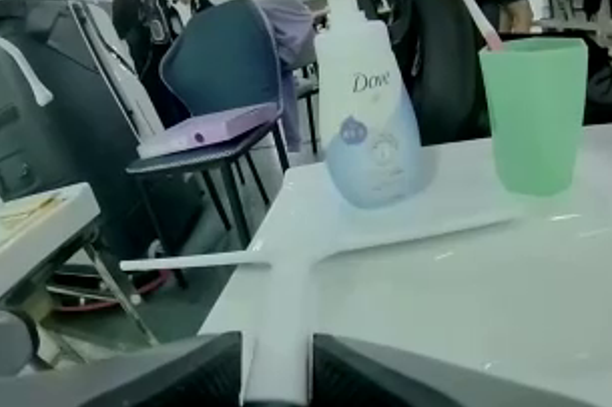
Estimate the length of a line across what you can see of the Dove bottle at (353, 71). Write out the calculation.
True size ≈ 4.8 cm
Endpoints: (320, 80), (396, 61)
Apparent size = √((396 - 320)² + (80 - 61)²) = 78 px
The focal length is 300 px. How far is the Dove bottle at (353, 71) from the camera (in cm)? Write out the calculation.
Distance from the camera = focal length × true size / apparent size = 300 × 4.8 / 78 = 18.5 cm
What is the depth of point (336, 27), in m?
0.169
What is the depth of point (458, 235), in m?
0.163
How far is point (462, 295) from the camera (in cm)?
13.2
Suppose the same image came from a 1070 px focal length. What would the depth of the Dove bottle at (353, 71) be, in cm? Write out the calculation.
Distance from the camera = focal length × true size / apparent size = 1070 × 4.8 / 78 = 65.8 cm
